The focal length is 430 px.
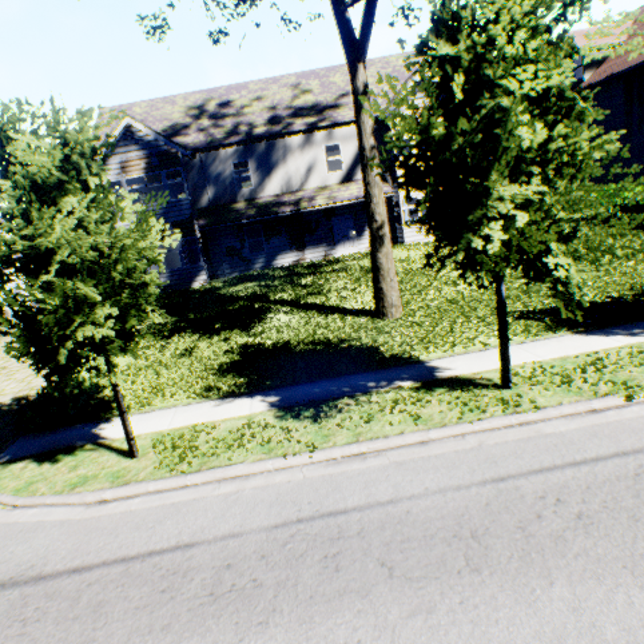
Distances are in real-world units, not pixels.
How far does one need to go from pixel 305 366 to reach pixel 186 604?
6816mm

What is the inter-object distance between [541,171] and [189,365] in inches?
380

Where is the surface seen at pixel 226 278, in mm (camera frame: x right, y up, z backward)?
(-5558, 2512, -24127)

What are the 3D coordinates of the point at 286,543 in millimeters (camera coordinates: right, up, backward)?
(-454, -2714, -5271)

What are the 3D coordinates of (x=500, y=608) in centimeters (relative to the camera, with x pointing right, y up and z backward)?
(162, -264, -416)

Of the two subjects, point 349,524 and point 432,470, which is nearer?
point 349,524

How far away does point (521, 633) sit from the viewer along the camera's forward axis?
3915 mm

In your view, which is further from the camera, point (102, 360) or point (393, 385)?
point (102, 360)

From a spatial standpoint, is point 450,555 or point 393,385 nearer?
point 450,555

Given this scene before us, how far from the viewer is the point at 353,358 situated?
1120 centimetres

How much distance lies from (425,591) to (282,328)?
33.5 feet

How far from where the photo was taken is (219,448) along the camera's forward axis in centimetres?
757

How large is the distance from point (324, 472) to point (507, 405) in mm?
3396

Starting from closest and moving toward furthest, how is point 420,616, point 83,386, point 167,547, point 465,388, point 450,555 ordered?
1. point 420,616
2. point 450,555
3. point 167,547
4. point 465,388
5. point 83,386

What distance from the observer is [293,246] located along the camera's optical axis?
23.9 metres

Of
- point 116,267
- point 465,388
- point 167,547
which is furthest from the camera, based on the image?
point 465,388

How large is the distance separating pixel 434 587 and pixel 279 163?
21.9 meters

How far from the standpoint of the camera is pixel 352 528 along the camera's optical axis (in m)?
5.40

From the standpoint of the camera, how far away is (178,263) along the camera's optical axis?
3281 cm

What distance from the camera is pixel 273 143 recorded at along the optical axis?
2263cm

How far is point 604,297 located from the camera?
12809 mm

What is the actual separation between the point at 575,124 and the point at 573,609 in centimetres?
666

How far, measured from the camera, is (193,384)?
10886 millimetres
